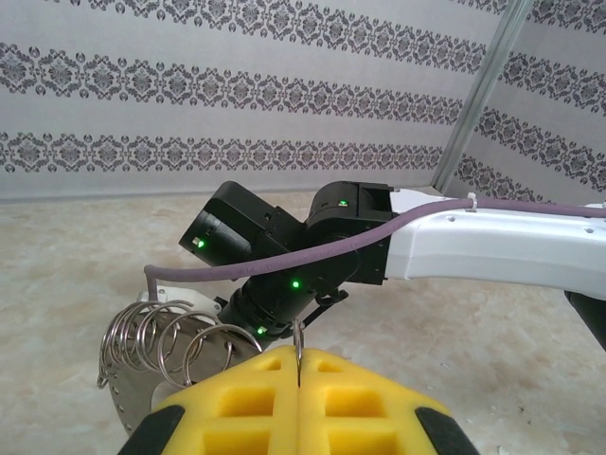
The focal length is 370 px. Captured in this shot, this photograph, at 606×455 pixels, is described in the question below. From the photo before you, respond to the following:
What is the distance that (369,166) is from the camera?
0.971 meters

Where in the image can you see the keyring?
(166, 339)

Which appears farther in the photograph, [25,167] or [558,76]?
[558,76]

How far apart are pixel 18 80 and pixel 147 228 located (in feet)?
0.953

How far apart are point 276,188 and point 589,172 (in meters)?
0.673

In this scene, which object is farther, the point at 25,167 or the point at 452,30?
the point at 452,30

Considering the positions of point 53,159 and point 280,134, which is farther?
point 280,134

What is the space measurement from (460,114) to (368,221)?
2.940 ft

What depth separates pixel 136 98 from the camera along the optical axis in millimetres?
644

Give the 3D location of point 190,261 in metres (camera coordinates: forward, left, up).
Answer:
(0.581, 0.165, -0.047)

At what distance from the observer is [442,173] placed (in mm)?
1082

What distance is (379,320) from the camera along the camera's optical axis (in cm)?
55.7

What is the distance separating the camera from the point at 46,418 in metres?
0.351

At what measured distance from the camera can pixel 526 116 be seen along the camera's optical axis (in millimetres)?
877

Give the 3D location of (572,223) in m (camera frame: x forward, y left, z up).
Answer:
(0.260, -0.195, 0.005)

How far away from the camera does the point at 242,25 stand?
652mm

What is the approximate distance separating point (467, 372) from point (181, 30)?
68.7 centimetres

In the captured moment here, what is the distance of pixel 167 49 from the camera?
62.3 centimetres
